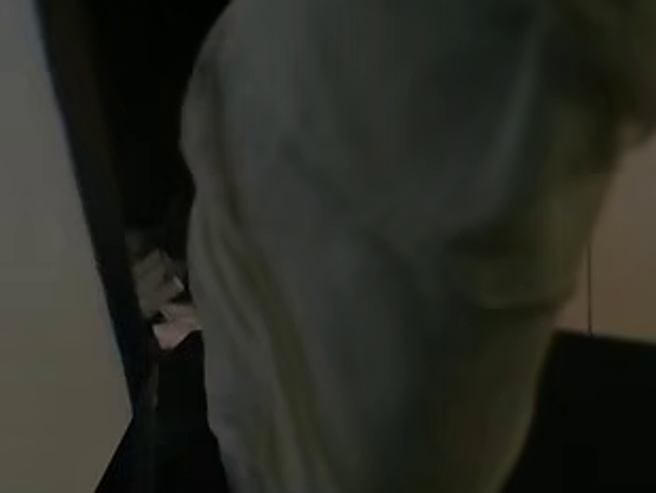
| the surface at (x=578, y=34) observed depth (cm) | 5.7 |
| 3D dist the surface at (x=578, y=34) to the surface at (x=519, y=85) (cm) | 0.5 |
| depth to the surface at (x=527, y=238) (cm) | 6.0 |
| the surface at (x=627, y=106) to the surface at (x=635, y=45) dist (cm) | 0.4 |
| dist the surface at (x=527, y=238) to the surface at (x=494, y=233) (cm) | 0.2 |
